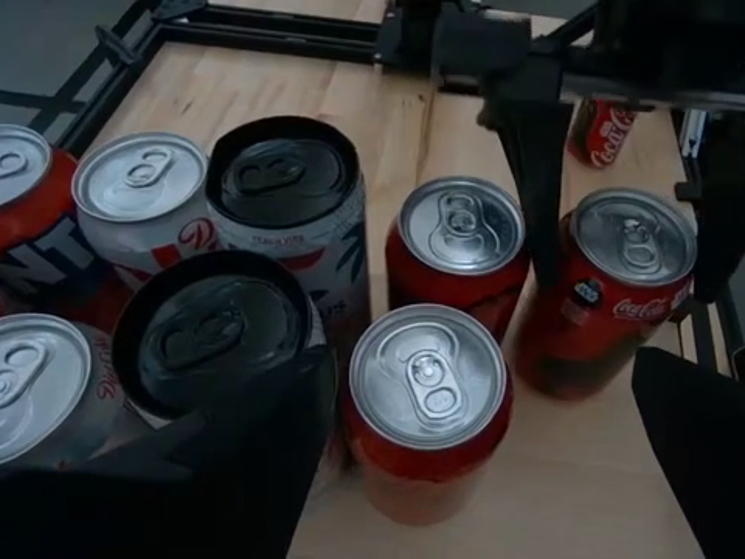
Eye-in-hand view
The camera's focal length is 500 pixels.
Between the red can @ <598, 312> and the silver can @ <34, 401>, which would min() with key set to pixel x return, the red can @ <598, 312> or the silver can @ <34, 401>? the silver can
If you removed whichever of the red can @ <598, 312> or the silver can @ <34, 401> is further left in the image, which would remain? the red can
